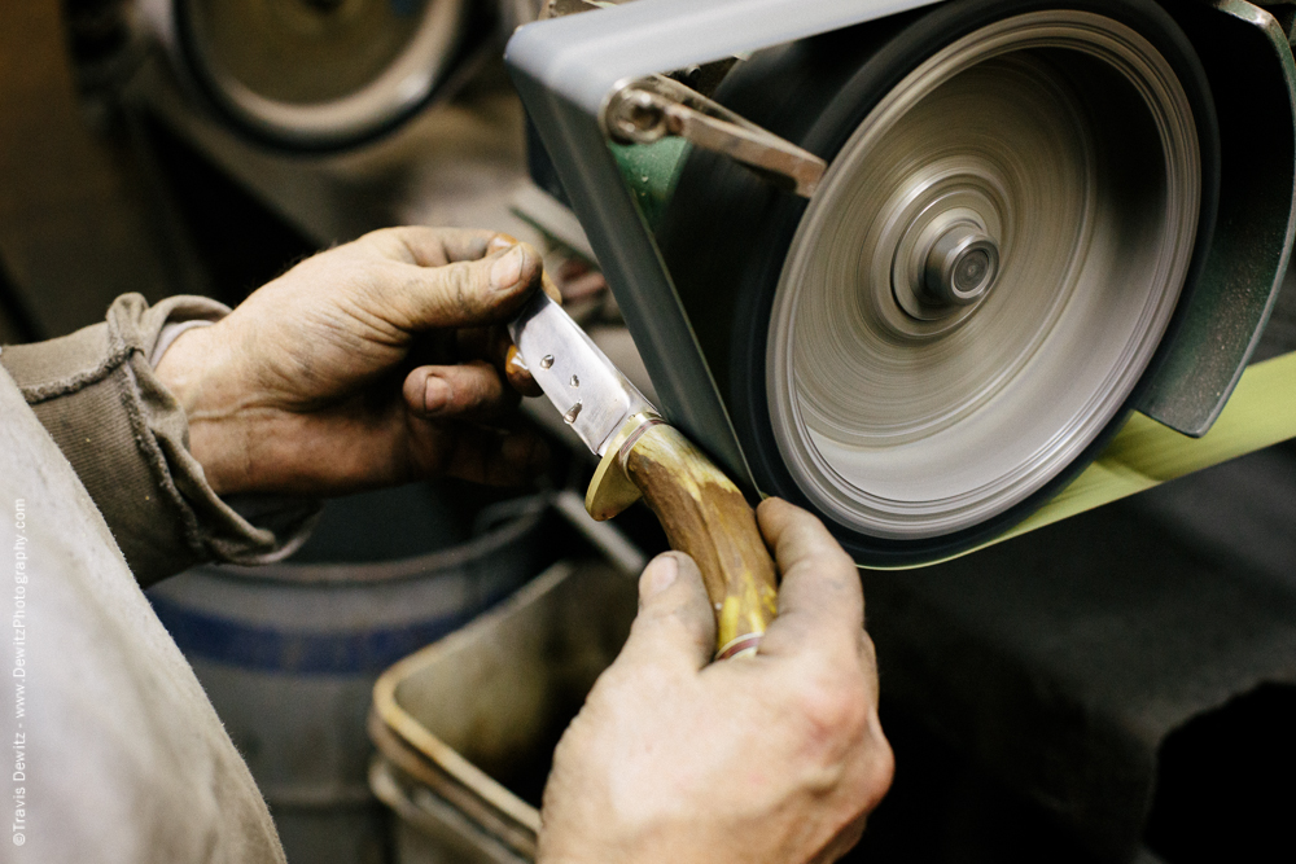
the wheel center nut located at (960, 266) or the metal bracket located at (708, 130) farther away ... the wheel center nut
